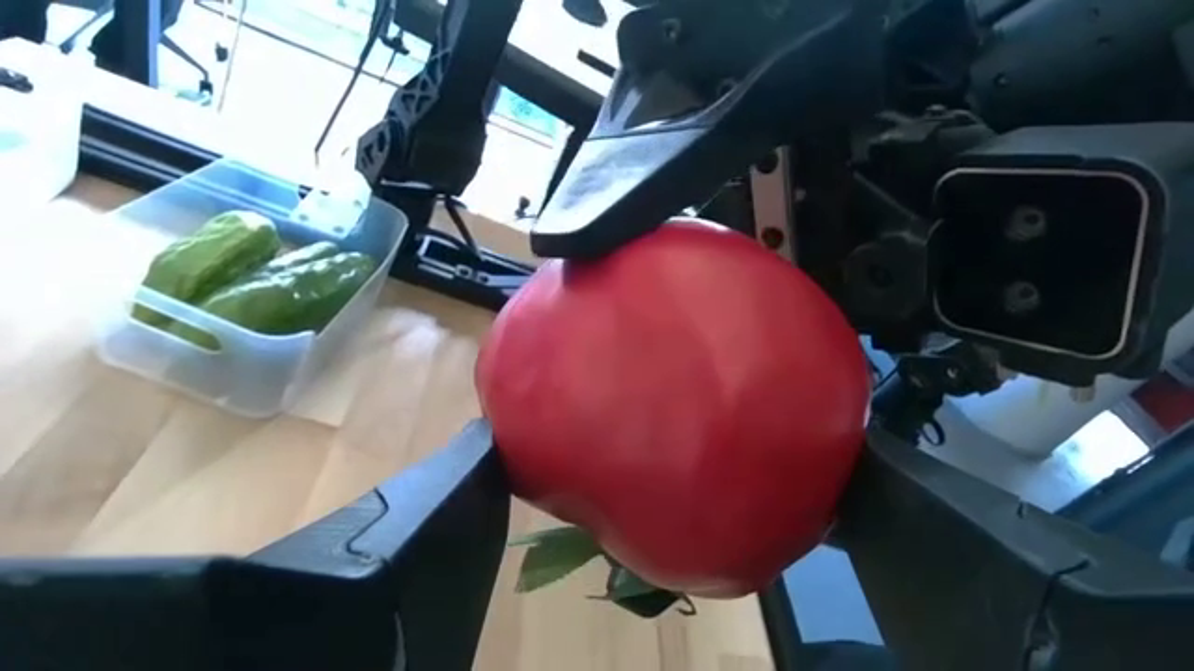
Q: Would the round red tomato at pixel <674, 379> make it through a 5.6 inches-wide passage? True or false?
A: True
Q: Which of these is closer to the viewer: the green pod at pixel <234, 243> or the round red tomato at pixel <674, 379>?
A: The round red tomato
